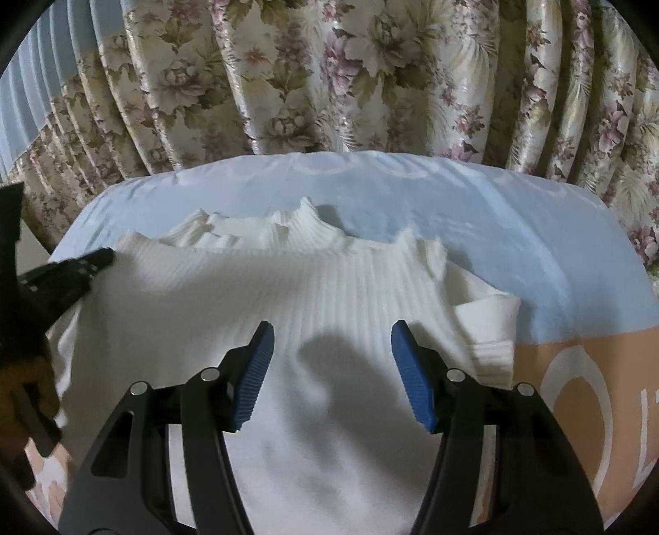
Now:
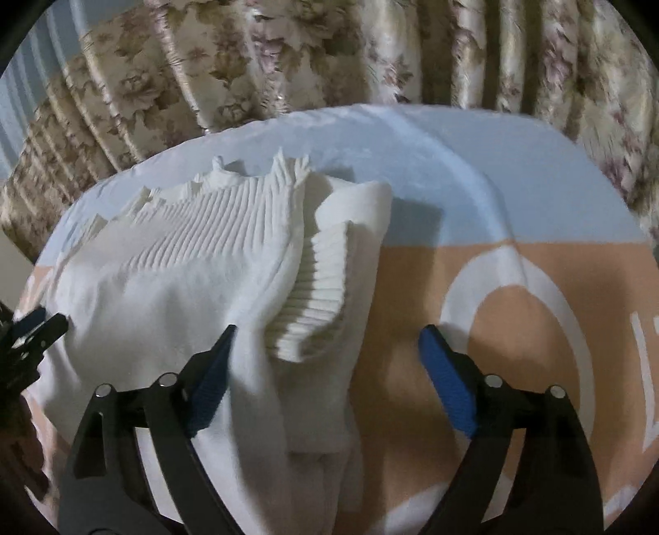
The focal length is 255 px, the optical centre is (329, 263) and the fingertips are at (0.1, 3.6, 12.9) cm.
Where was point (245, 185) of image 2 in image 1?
[360, 256]
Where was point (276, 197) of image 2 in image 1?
[415, 289]
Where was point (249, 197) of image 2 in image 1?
[372, 276]
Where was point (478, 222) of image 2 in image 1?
[560, 321]
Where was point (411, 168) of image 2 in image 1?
[511, 259]
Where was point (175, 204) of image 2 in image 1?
[259, 251]
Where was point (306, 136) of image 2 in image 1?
[401, 190]
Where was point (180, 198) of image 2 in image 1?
[263, 244]
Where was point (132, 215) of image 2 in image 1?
[189, 245]
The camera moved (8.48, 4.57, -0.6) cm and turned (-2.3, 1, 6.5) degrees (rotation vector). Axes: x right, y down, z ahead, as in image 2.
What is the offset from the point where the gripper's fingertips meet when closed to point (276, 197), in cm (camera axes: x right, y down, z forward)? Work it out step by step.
Same point in image 1: (415, 289)
Lens distortion: small
With the camera's turn undone = (415, 289) rotated by (2.3, -1, -6.5) degrees = (412, 269)
Disparity in x = 412 - 276 = 136 px
Pixels from centre = 412 - 329 = 83 px
Depth = (focal length * move right - pixels from centre * move ahead) / disparity = (255 * 8.48 - 83 * (-0.6)) / 136 = (2162.4 - (-49.8)) / 136 = 2212.2 / 136 = 16.3 cm
Right of the camera: about -3.5 cm
Down from the camera: about -4.3 cm
Offset = (right, down, depth) - fingertips = (-3.5, -4.3, 16.3) - (0.1, 3.6, 12.9) = (-3.6, -7.9, 3.4) cm
Between the fingers? no
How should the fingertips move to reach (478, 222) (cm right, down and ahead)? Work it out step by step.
Same point in image 1: (560, 321)
Lens distortion: too large to triangulate
Depth by eye: about 14.2 cm
Right of the camera: about 9.6 cm
Down from the camera: about -2.6 cm
Offset = (right, down, depth) - fingertips = (9.6, -2.6, 14.2) - (0.1, 3.6, 12.9) = (9.5, -6.2, 1.3) cm
Between the fingers? no
